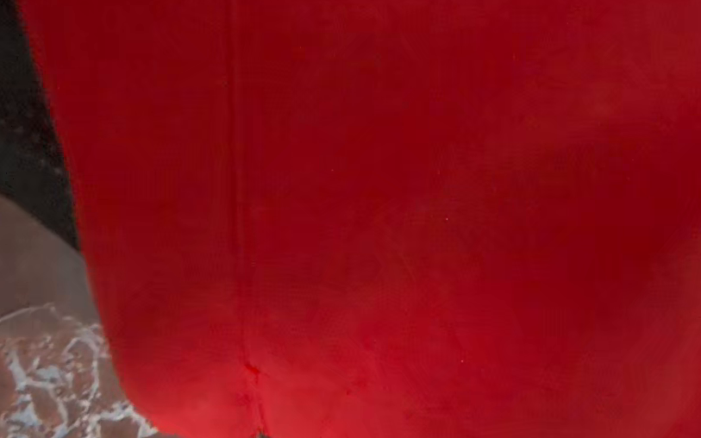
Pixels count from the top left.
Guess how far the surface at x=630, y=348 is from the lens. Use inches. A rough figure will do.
4 inches
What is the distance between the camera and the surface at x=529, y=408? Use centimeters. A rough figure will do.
10 centimeters
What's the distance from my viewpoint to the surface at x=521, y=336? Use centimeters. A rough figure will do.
10 centimeters
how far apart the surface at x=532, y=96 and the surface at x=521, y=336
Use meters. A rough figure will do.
0.04 meters
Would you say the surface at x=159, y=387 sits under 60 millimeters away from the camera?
nope
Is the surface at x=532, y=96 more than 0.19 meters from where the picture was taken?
nope
